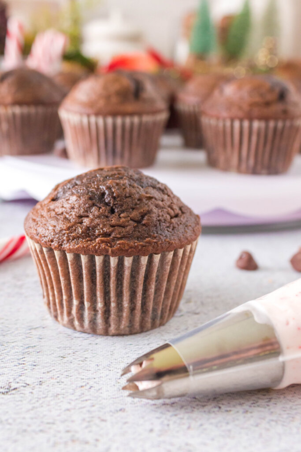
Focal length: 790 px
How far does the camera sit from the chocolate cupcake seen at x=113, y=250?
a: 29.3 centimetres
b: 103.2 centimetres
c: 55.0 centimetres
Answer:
a: 29.3 centimetres
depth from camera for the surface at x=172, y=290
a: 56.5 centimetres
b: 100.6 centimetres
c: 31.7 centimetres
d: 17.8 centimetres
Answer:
c: 31.7 centimetres
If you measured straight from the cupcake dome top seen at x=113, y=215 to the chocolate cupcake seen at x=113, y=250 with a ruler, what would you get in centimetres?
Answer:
1.5 centimetres
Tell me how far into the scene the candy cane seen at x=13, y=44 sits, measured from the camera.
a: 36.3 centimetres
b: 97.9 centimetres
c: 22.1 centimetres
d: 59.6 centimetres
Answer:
d: 59.6 centimetres
